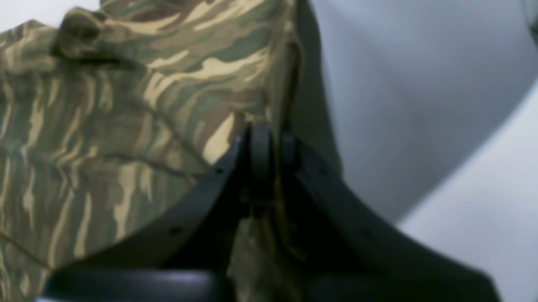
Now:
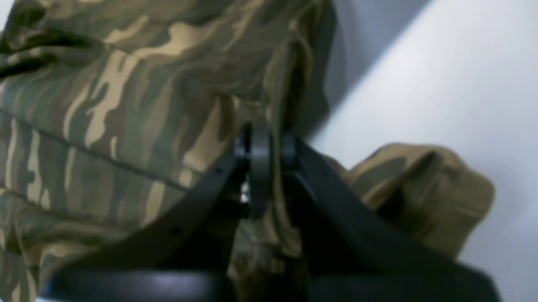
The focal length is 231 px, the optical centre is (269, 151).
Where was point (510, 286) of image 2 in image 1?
out of view
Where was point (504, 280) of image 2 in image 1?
out of view
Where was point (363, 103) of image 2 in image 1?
hidden
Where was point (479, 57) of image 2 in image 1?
[461, 243]
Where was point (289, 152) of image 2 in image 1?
on the gripper
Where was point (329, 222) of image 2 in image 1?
on the gripper
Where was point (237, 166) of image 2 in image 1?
on the gripper
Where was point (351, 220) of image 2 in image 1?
on the gripper
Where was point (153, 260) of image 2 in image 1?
on the gripper
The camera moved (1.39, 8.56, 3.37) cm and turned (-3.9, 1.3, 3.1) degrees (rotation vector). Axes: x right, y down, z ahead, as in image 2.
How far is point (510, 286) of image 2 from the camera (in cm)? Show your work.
In image 1: out of view, so can't triangulate
Depth by eye ≈ 10.2 cm
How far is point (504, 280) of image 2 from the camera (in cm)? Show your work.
In image 1: out of view, so can't triangulate
Depth by eye ≈ 10.3 cm
